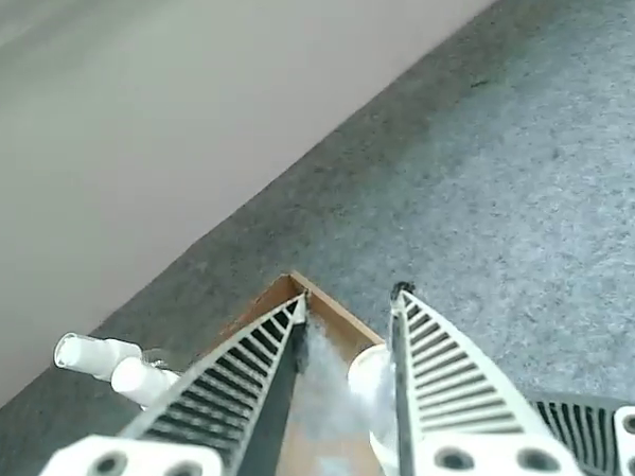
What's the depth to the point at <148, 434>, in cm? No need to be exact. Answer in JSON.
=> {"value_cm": 8}
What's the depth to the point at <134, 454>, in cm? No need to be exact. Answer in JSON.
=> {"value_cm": 8}
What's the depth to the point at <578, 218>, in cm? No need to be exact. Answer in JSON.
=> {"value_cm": 36}
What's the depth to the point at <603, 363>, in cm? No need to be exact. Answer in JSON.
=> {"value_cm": 29}
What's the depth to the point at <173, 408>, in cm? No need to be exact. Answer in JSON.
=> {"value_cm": 9}
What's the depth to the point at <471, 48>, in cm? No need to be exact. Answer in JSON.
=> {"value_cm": 55}
